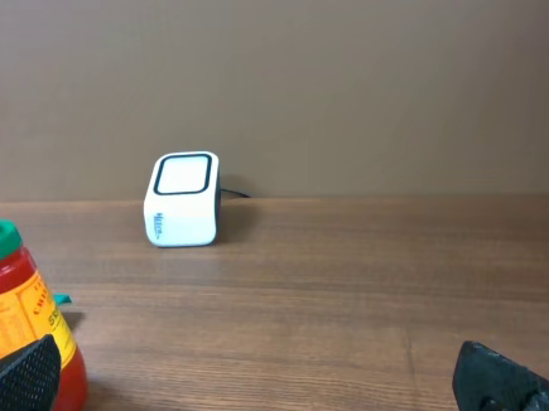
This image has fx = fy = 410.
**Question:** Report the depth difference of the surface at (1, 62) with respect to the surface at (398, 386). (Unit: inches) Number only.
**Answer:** 10.8

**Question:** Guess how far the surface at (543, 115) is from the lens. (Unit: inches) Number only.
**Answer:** 21.5

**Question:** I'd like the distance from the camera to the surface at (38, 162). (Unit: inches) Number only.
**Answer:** 25.5

